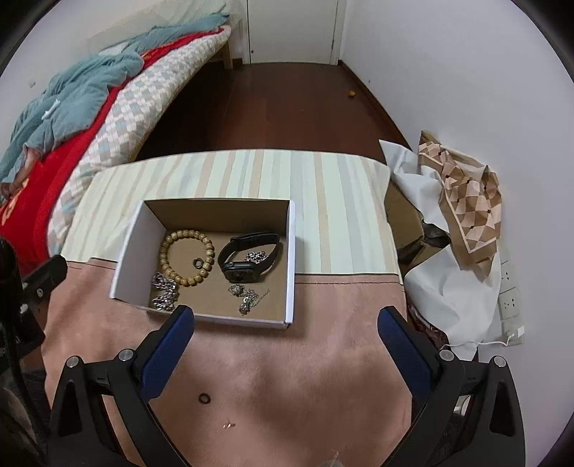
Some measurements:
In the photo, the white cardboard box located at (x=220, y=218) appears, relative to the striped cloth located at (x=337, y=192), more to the left.
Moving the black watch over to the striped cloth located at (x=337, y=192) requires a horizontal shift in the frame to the right.
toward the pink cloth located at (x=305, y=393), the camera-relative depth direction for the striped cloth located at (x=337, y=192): closer
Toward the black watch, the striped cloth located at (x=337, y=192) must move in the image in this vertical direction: down.
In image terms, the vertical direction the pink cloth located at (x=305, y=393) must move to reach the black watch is up.
